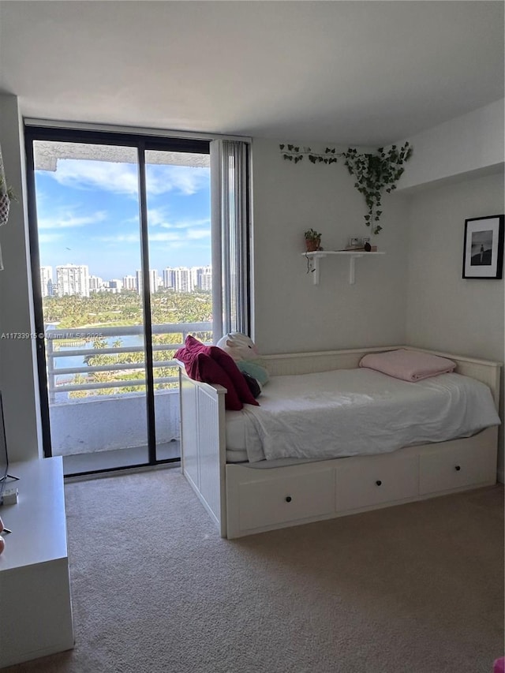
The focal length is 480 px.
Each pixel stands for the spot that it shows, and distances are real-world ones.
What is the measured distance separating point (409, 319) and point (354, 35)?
251 centimetres

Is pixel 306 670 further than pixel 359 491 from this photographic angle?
No

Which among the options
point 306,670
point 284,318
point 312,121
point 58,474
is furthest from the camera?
point 284,318

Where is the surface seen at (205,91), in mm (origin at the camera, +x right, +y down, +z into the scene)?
(-256, -1334, 2625)

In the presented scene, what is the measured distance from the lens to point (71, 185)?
3.30 meters

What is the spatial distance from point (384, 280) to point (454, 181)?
0.93 metres

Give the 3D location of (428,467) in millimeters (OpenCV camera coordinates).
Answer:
(1091, 811, 2979)

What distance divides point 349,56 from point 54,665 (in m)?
2.77

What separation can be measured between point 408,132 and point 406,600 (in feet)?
9.68

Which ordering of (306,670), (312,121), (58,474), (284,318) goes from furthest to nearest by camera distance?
(284,318) → (312,121) → (58,474) → (306,670)

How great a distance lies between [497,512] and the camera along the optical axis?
2818 millimetres

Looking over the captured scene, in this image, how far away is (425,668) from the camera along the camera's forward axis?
1705 mm

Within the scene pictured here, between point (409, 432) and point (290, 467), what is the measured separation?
774mm

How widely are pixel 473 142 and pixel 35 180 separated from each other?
283cm

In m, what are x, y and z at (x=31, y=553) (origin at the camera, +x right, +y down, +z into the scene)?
(-0.84, 0.82, 1.82)

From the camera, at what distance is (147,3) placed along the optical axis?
1756mm

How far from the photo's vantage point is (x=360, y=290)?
3941mm

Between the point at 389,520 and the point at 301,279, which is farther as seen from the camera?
the point at 301,279

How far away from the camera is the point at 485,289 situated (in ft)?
10.9

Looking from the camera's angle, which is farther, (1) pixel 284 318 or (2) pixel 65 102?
(1) pixel 284 318

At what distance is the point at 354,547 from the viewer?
97.3 inches

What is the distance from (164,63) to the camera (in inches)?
88.9

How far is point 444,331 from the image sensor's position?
3.70m
